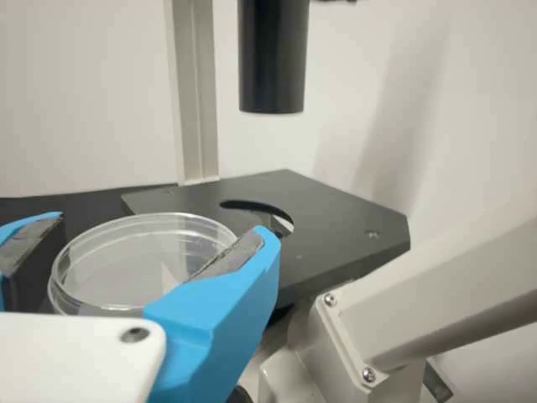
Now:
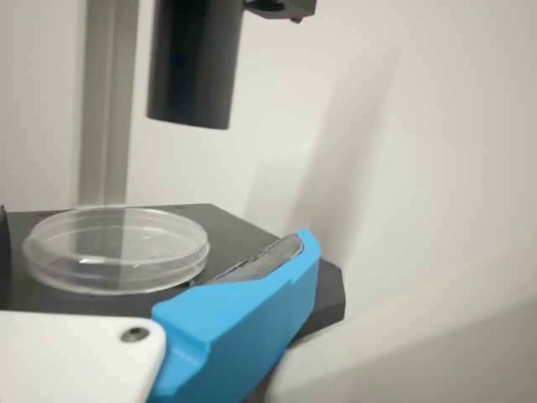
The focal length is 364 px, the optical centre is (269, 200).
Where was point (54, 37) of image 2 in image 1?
[156, 89]
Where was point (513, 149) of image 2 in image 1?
out of view
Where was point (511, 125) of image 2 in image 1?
out of view
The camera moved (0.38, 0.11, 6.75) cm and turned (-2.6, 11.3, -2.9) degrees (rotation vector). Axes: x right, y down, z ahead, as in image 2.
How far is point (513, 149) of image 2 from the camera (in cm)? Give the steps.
Same point in image 1: out of view, so can't triangulate
Depth ≈ 27.0 cm
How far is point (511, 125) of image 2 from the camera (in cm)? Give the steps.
Same point in image 1: out of view, so can't triangulate
Depth ≈ 26.8 cm
